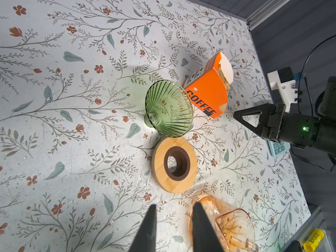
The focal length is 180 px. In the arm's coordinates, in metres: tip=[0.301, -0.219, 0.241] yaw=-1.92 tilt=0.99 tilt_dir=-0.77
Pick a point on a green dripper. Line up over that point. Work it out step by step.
Green dripper: pixel (168, 110)
Going straight down, the gripper lands at: (94, 201)
Offset right in the image ~ 0.107 m
Offset up in the image ~ 0.152 m
Image right, in the arm's axes = (cos(yaw), sin(yaw)) = (cos(-1.92), sin(-1.92)) = (-0.342, -0.940)
Image up, in the arm's axes = (-sin(yaw), cos(yaw)) = (0.940, -0.342)
Move = offset right * image right + offset up * image up = 0.107 * (-0.342, -0.940) + 0.152 * (0.940, -0.342) = (0.106, -0.153) m
Target = tip + move = (0.301, -0.219) + (0.106, -0.153) = (0.407, -0.372) m
Distance to move = sqrt(0.106**2 + (-0.153)**2) = 0.186 m
Lined up before moving (within 0.02 m)? 0.186 >= 0.02, so no
